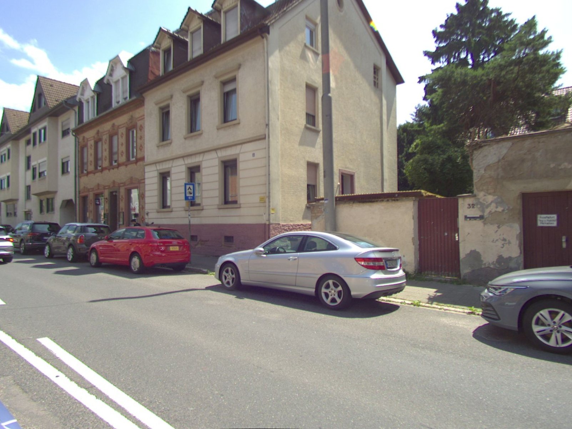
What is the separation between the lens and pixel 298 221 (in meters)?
14.2

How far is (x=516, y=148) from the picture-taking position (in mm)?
8184

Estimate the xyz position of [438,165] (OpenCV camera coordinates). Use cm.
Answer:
(744, -234, 1796)

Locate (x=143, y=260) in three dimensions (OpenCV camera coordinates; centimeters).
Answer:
(-417, 132, 1020)

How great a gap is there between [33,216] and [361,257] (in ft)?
112

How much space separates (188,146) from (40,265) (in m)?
7.51

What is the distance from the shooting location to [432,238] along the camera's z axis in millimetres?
9548

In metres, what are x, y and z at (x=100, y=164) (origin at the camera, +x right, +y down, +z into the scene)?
(-11.68, -3.06, 21.81)

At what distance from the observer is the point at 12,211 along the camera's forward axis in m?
35.2

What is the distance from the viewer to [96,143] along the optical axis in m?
22.4

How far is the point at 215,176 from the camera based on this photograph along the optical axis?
1469 cm

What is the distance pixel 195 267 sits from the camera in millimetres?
12097

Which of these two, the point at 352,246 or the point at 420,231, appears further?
the point at 420,231

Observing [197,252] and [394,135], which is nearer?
[197,252]

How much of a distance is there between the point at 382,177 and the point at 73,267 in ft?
52.2

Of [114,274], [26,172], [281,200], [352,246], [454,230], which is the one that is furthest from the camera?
[26,172]

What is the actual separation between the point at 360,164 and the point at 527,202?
10731mm

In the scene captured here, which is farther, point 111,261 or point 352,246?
point 111,261

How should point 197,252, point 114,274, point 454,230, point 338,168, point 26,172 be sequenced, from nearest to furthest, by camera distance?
point 454,230, point 114,274, point 197,252, point 338,168, point 26,172

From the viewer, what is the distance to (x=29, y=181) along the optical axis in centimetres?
3203

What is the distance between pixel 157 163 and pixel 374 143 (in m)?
11.6

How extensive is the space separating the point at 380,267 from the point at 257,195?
296 inches

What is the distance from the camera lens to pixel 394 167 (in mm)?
22495
